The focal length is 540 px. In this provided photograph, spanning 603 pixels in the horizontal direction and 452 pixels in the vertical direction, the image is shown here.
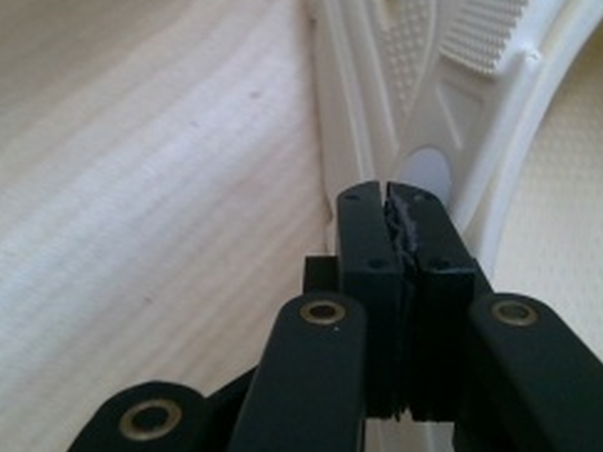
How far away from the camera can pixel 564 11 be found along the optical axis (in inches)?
3.67

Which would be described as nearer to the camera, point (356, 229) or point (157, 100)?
point (356, 229)

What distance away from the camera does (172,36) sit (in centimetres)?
15.6

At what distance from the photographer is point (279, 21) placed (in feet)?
0.539

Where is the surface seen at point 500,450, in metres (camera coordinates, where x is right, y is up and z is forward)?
(0.026, -0.030, 0.070)

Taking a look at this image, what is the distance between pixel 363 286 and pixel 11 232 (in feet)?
0.321

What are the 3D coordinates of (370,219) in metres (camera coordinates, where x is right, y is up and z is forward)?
(0.013, 0.001, 0.096)

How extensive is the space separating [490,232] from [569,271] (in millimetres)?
88

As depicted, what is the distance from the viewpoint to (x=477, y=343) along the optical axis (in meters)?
0.071

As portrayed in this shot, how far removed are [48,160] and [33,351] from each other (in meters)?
0.048

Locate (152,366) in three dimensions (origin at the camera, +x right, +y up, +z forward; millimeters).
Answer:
(-37, -35, 136)

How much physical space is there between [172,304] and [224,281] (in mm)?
14

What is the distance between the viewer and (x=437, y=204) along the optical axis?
99mm

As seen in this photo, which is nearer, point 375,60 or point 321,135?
point 375,60

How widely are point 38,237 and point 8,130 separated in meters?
0.029

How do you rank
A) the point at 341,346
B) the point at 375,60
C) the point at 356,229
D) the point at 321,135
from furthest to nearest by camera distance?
the point at 321,135 > the point at 375,60 > the point at 356,229 > the point at 341,346

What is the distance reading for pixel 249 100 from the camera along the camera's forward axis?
0.157 m

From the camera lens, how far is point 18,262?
0.135 meters

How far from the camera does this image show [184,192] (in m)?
0.147

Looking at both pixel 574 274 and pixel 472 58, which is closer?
pixel 472 58

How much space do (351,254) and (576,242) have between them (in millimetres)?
118

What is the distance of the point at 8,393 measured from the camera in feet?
0.421

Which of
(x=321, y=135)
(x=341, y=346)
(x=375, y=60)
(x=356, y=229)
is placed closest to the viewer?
(x=341, y=346)
